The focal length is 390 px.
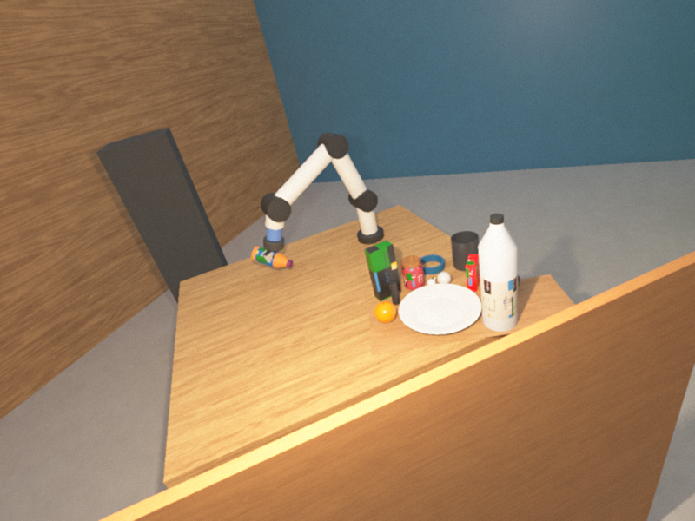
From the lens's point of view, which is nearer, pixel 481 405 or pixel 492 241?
pixel 481 405

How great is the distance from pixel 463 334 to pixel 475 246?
0.334 m

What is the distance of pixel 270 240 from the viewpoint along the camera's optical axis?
139.7 centimetres

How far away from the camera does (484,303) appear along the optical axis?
1001 millimetres

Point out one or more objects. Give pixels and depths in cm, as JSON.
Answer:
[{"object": "bottle", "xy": [275, 259], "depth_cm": 143.1}, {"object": "jar", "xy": [413, 273], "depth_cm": 120.6}, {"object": "mug", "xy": [463, 249], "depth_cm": 123.7}]

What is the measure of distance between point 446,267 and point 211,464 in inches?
35.31

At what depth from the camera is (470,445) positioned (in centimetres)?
61.3

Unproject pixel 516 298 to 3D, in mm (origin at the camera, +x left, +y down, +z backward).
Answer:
(-423, 95, -974)

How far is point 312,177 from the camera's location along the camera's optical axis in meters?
1.369

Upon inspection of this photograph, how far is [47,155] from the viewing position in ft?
7.353

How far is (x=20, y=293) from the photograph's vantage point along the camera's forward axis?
84.72 inches

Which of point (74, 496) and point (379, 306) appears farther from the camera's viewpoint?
point (74, 496)

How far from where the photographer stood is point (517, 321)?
40.07 inches

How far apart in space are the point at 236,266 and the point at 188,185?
1.611 ft

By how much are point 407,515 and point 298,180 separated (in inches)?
40.62

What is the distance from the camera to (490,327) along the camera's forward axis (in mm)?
1022

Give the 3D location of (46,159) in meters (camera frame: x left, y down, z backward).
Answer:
(1.734, -0.583, -2.238)

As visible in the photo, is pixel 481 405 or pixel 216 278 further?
pixel 216 278
